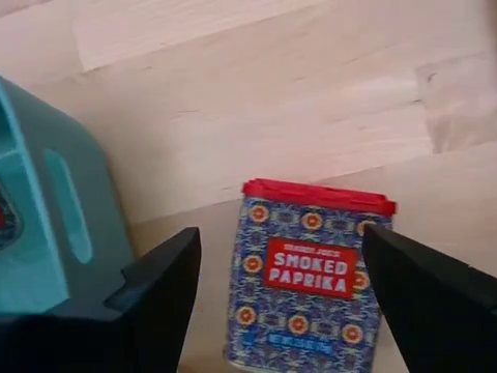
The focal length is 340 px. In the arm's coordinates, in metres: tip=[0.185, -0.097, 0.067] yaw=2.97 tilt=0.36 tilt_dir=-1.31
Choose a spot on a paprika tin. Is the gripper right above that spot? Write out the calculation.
Paprika tin: at (308, 276)
Going straight down, the gripper lands at: (287, 228)
Error right in the image ≈ 0.009 m
Error up in the image ≈ -0.021 m
Image right, in the arm's axes = (cos(yaw), sin(yaw)) = (cos(2.97), sin(2.97)) = (-0.985, 0.171)
Image up, in the arm's axes = (-sin(yaw), cos(yaw)) = (-0.171, -0.985)
Move = error right * image right + error up * image up = 0.009 * (-0.985, 0.171) + (-0.021) * (-0.171, -0.985) = (-0.005, 0.022) m
Goal = tip + move = (0.185, -0.097) + (-0.005, 0.022) = (0.180, -0.075) m
Distance to move = sqrt((-0.005)^2 + 0.022^2) = 0.023 m
Lined up (within 0.02 m)? 0.023 >= 0.02, so no
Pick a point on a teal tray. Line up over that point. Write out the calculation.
Teal tray: at (46, 207)
Going straight down, the gripper lands at: (287, 228)
Error right in the image ≈ -0.084 m
Error up in the image ≈ 0.011 m
Image right, in the arm's axes = (cos(yaw), sin(yaw)) = (cos(2.97), sin(2.97)) = (-0.985, 0.171)
Image up, in the arm's axes = (-sin(yaw), cos(yaw)) = (-0.171, -0.985)
Move = error right * image right + error up * image up = -0.084 * (-0.985, 0.171) + 0.011 * (-0.171, -0.985) = (0.081, -0.025) m
Goal = tip + move = (0.185, -0.097) + (0.081, -0.025) = (0.266, -0.122) m
Distance to move = sqrt(0.081^2 + (-0.025)^2) = 0.085 m
Already lined up (within 0.02 m)? 0.085 >= 0.02, so no
